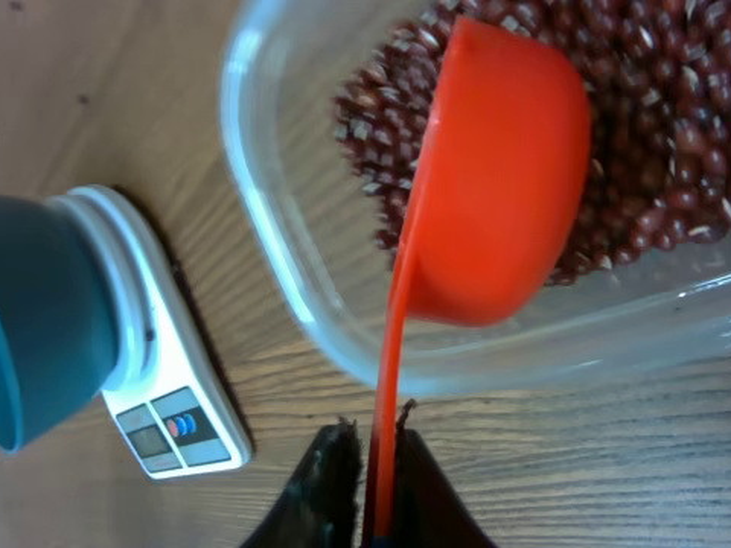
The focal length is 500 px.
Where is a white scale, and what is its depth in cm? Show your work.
Location: (168, 404)
Edge pixels: (73, 191), (199, 472)
Size in the image = sqrt((199 - 73)^2 + (472 - 191)^2) = 308 px
Physical size: about 20.7 cm
Depth = focal length * physical size / size in the image = 500 * 20.7 / 308 = 33.6 cm
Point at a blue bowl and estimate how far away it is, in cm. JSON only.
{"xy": [9, 280], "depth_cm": 25.1}
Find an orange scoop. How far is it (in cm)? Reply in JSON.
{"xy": [500, 177], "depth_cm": 9.6}
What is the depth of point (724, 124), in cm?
11.1
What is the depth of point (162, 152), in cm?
30.6
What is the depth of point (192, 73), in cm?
27.1
